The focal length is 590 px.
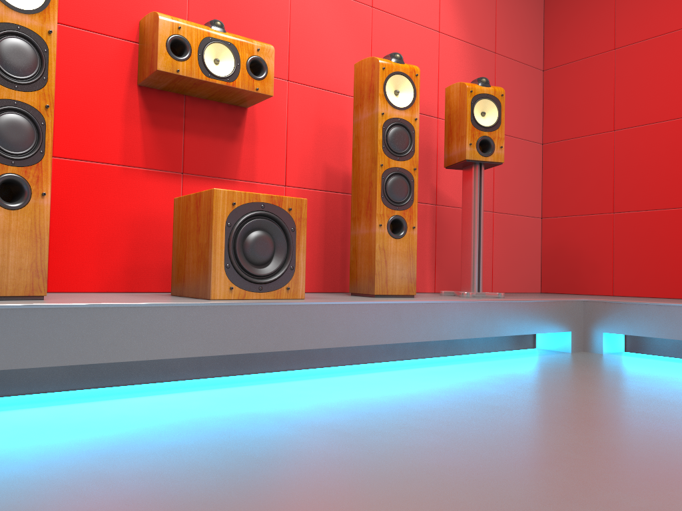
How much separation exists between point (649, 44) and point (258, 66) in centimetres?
238

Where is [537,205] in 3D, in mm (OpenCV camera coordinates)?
(1304, -334, 3928)

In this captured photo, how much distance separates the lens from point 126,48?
2340mm

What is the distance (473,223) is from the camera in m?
2.82

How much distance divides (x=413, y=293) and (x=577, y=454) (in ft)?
4.54

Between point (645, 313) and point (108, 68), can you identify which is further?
point (645, 313)

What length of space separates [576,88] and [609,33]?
1.18 feet

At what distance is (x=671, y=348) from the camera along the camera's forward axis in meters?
2.69

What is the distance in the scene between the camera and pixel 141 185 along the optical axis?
237 cm

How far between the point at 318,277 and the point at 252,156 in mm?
657

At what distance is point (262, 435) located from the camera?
124 centimetres

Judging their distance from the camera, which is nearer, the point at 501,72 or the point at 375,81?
the point at 375,81

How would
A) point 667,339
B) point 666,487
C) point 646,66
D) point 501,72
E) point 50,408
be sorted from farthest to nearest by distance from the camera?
1. point 501,72
2. point 646,66
3. point 667,339
4. point 50,408
5. point 666,487

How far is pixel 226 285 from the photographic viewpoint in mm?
1915

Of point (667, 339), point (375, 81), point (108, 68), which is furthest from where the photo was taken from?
point (667, 339)

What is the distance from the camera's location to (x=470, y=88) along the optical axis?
2771 mm

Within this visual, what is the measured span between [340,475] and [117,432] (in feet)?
1.72

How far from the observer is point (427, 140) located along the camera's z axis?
3327 millimetres

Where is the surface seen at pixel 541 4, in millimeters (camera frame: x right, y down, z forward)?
(1350, -1696, 3984)

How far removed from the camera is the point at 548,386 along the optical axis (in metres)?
1.88

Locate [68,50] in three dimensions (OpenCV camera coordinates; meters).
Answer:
(-1.02, -0.77, 2.21)

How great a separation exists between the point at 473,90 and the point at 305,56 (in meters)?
0.82

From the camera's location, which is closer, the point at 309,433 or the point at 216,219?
the point at 309,433
